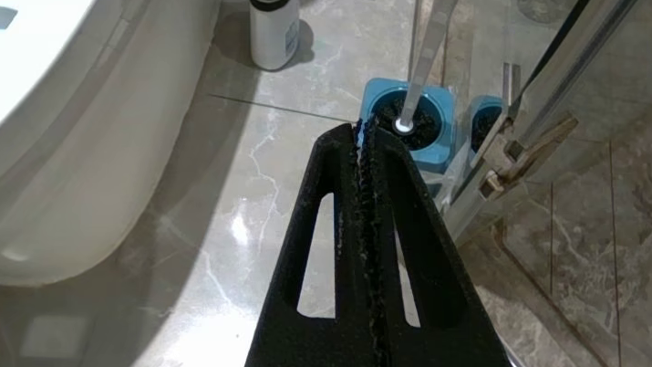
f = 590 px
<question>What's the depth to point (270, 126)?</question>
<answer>31.8 inches</answer>
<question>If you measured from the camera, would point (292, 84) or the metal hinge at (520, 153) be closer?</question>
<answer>the metal hinge at (520, 153)</answer>
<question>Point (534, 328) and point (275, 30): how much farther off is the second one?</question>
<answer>4.1 inches</answer>
